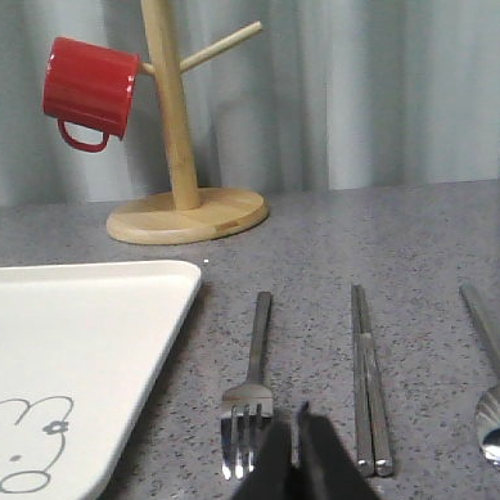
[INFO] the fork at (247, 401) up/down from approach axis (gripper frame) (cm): 7.3 down
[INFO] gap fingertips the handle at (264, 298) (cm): 29.8
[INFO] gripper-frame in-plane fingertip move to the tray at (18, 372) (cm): 15.1 to the left and 9.1 down
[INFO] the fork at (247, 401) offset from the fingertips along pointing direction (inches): 5.8
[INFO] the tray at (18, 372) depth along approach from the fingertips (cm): 21.1
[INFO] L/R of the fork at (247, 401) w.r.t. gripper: left
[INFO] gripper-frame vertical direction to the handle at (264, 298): down
